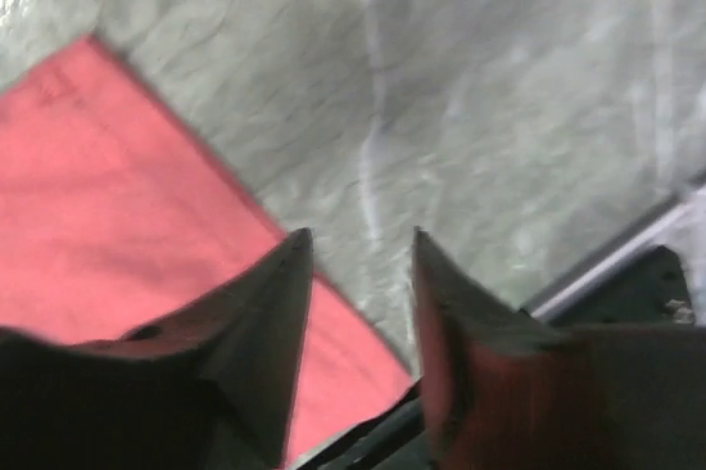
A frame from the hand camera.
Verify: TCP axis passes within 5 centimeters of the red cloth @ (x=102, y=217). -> no
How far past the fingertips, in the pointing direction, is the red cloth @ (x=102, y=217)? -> approx. 0.016 meters
